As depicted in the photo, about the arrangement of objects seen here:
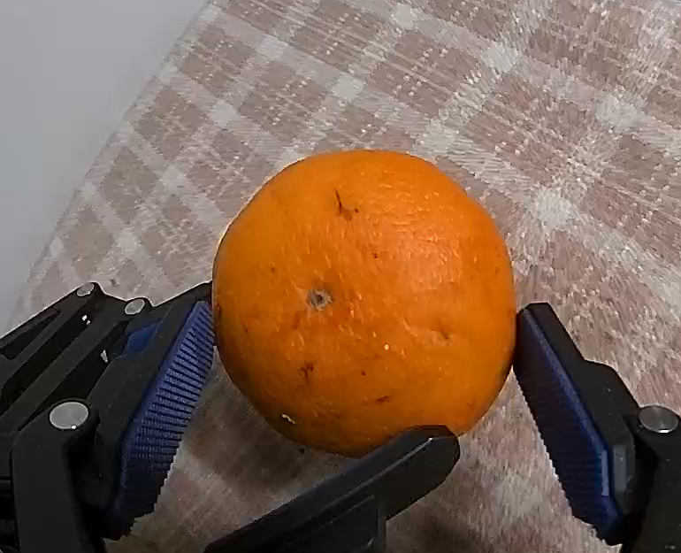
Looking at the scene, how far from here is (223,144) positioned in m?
0.23

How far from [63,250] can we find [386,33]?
204mm

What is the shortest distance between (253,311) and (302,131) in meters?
0.12

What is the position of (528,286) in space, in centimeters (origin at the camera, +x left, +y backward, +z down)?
(-5.7, -15.9, 0.4)

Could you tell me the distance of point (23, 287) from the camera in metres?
0.30

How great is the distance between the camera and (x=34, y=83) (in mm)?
229

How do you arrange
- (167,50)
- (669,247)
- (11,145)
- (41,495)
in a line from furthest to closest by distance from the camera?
(167,50), (11,145), (669,247), (41,495)

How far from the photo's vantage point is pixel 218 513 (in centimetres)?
19.2

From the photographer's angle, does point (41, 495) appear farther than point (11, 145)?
No

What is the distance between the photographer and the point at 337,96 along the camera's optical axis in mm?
208

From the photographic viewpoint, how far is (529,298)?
15.8cm

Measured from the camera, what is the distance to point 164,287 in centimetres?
23.0

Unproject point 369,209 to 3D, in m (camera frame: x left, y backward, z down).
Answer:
(-0.006, -0.106, -0.013)

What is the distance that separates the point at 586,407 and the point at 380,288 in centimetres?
4.3

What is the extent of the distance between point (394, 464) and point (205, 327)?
0.05 meters

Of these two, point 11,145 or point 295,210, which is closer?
point 295,210

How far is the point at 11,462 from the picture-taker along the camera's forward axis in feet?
0.23

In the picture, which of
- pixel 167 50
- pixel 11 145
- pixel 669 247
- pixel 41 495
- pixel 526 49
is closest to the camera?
pixel 41 495

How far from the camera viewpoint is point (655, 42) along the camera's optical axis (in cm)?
14.7

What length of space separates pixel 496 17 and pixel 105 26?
7.46 inches

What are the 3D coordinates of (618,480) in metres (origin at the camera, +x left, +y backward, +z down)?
(-0.039, -0.069, 0.032)

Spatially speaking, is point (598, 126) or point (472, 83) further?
point (472, 83)
